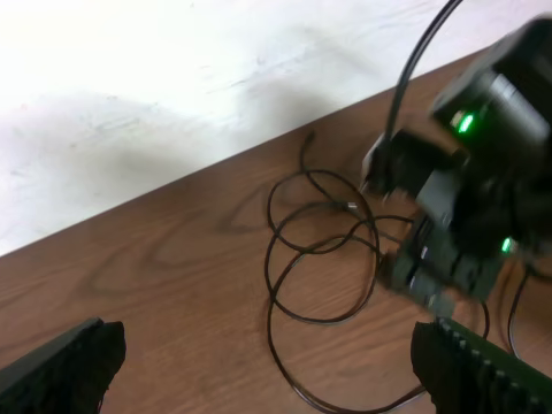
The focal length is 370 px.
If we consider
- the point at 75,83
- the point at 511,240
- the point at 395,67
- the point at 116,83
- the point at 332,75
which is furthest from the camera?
the point at 395,67

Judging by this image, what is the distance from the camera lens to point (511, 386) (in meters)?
0.063

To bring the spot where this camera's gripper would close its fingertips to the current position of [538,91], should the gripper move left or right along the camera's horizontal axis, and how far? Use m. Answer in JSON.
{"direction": "right", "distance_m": 0.125}

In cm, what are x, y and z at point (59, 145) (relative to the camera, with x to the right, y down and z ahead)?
(-24.0, -6.8, 40.8)

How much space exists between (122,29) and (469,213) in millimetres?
335

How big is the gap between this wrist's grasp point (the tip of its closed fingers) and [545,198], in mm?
199

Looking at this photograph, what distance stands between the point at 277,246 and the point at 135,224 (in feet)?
0.675

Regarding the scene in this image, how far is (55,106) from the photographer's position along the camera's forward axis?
0.368m

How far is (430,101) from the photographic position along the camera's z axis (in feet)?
2.128

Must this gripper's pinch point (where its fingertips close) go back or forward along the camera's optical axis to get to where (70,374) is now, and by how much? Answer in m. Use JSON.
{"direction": "back", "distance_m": 0.019}

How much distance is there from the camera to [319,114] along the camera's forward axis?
61.8 cm

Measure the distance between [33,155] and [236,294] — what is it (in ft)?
0.937

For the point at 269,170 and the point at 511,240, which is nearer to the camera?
the point at 511,240

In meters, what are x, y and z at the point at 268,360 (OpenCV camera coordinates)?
(-0.009, 0.185, 0.449)

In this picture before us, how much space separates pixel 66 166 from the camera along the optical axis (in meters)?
0.435

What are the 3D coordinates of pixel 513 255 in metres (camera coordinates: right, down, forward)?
(0.158, 0.033, 0.250)

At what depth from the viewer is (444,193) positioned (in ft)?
0.922

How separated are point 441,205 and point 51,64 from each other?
1.165ft

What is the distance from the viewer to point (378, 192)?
0.967 ft

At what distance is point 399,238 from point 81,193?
43.7 cm

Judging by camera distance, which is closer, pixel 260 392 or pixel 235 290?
pixel 260 392

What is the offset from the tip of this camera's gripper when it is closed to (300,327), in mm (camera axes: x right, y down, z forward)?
(33, 117, 373)

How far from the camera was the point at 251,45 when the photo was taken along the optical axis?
0.432 m

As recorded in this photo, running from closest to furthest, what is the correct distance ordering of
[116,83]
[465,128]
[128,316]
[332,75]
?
[465,128] < [116,83] < [128,316] < [332,75]

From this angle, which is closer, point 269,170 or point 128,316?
point 128,316

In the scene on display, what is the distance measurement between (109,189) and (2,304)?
0.199 m

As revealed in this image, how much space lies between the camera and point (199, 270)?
1.639ft
